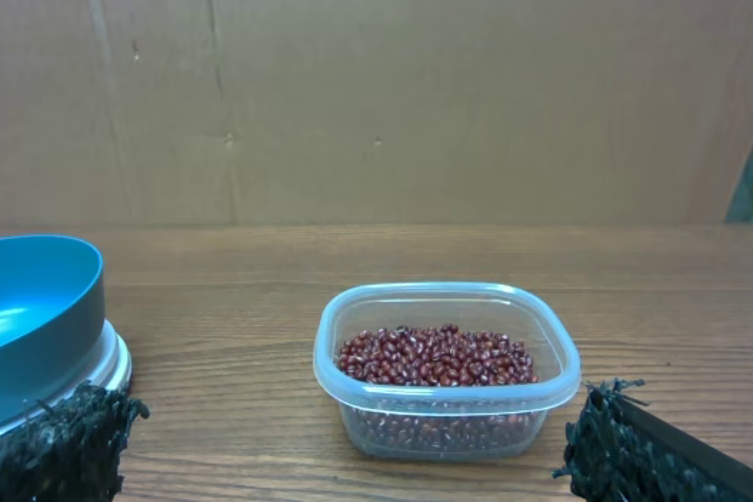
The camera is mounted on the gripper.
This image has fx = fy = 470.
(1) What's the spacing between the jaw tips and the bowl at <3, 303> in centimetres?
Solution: 39.1 centimetres
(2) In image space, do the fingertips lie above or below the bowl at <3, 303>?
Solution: below
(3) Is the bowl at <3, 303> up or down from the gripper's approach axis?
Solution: down
